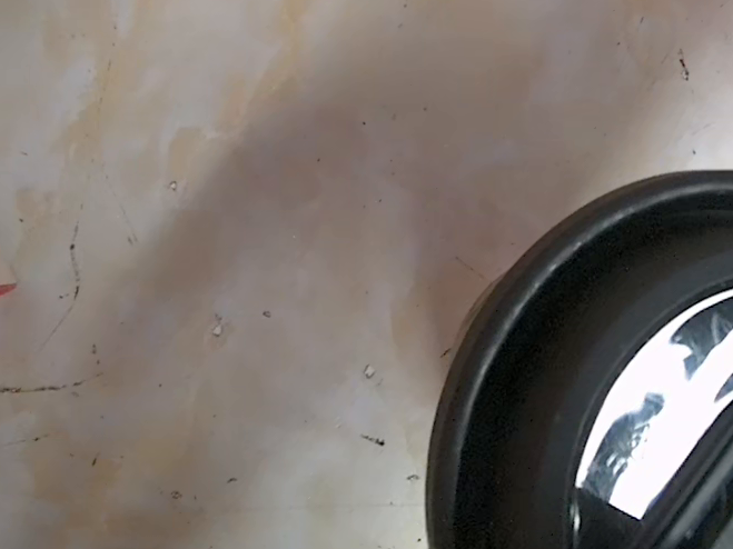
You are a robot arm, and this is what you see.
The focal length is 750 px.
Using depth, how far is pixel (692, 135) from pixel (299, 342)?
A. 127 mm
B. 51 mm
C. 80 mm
A
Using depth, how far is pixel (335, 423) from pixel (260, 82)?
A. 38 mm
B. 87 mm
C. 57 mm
B
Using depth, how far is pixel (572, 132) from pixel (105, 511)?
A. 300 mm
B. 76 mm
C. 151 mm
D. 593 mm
C
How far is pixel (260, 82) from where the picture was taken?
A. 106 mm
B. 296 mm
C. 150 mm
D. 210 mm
D
